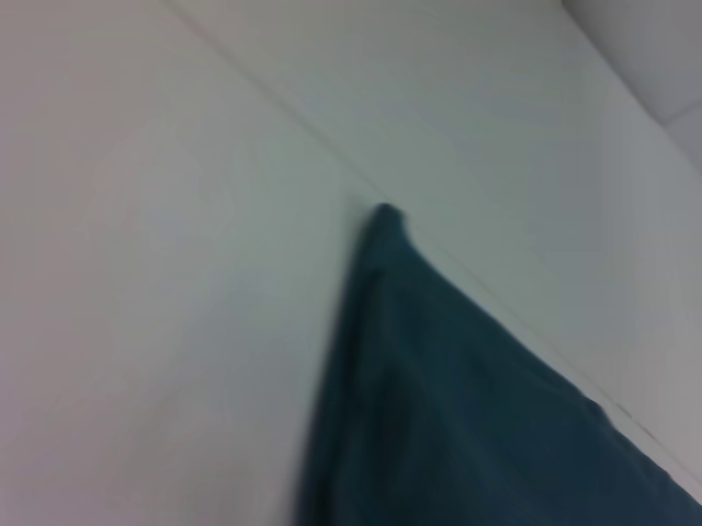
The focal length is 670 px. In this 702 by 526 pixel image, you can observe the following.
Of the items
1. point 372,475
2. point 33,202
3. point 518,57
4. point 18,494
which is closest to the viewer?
point 18,494

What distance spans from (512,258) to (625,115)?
1.551 ft

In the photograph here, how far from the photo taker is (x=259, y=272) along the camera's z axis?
0.25 m

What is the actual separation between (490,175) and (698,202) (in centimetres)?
55.0

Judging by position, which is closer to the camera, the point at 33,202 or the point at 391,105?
the point at 33,202

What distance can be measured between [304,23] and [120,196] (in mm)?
182

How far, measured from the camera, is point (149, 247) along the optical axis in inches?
8.73

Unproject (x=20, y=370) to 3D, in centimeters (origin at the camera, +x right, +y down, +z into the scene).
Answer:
(-8.3, 2.7, 17.4)

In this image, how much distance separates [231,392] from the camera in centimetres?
21.9

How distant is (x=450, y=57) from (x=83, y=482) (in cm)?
39.9

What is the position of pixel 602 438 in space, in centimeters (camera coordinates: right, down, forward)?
(14.8, 9.8, 38.6)

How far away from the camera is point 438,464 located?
261mm

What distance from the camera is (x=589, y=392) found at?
1.322 ft

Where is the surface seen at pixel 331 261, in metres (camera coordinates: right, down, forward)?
(-0.005, -0.003, 0.286)

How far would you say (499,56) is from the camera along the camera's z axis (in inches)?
22.14

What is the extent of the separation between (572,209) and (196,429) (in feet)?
1.32

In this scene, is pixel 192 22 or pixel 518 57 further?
pixel 518 57

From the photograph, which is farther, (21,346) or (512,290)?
(512,290)

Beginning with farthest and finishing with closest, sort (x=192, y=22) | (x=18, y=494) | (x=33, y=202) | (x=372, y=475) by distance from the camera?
(x=192, y=22)
(x=372, y=475)
(x=33, y=202)
(x=18, y=494)

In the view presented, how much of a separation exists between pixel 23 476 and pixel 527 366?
265mm

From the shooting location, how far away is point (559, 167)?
0.55 m

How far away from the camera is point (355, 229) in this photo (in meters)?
0.31

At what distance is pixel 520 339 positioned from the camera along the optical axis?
1.221 ft
